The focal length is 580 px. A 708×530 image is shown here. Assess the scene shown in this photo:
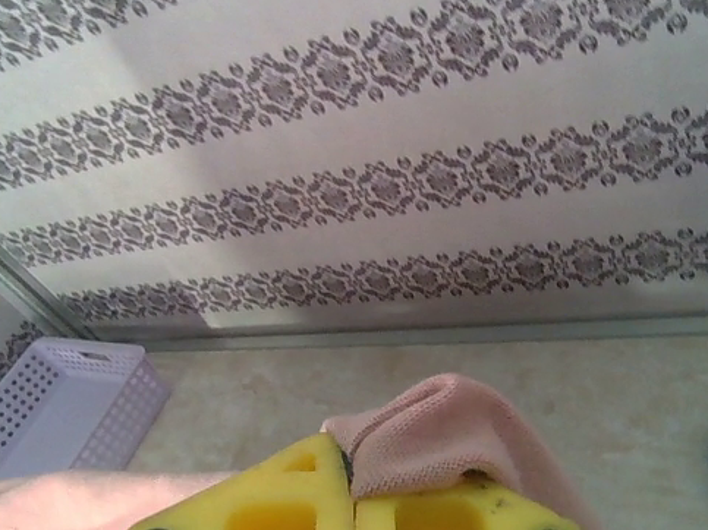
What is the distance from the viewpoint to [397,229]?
0.626 m

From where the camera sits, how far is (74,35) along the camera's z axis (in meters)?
0.543

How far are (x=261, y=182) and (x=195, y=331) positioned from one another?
349 millimetres

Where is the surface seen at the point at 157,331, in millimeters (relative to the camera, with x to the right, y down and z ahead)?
(-312, 105, 917)

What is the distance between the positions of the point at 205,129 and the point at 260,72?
0.101 meters

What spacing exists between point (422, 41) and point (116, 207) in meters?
0.450

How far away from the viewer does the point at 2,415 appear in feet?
2.743

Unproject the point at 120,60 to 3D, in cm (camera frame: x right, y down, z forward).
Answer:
(-22.7, -19.9, 55.2)

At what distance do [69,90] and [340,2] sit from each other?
0.321 meters

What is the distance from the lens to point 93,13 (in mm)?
520

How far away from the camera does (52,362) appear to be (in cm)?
89.8

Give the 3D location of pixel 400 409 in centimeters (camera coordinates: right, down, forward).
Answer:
(0.7, 2.0, 8.3)

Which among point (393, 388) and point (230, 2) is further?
point (393, 388)

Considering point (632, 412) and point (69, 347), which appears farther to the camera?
point (69, 347)

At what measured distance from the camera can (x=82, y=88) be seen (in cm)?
59.0

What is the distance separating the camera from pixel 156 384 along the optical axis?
0.778 m

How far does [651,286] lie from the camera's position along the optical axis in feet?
1.941

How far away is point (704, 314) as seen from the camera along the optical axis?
23.03 inches

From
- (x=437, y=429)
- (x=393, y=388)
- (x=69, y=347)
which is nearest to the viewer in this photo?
(x=437, y=429)

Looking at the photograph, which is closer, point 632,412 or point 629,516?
point 629,516

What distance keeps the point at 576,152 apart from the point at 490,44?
0.127 meters

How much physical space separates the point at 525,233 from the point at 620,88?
0.175 m

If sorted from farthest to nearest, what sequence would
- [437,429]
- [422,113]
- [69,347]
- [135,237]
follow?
[69,347], [135,237], [422,113], [437,429]
